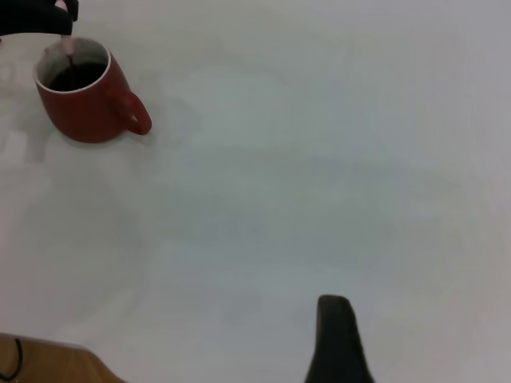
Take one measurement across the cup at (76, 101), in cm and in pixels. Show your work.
Physical span: about 9.6 cm
Edge pixels: (49, 118), (122, 73)
Span in pixels = sqrt((122 - 49)^2 + (118 - 73)^2) = 86 px
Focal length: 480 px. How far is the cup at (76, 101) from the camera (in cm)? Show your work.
Distance from the camera = focal length * physical span / span in pixels = 480 * 9.6 / 86 = 53.6 cm
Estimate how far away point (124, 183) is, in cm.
55.4
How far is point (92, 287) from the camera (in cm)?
49.4
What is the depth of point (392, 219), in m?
0.53
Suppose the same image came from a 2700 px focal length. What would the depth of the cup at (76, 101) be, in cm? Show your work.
Distance from the camera = focal length * physical span / span in pixels = 2700 * 9.6 / 86 = 301.4 cm
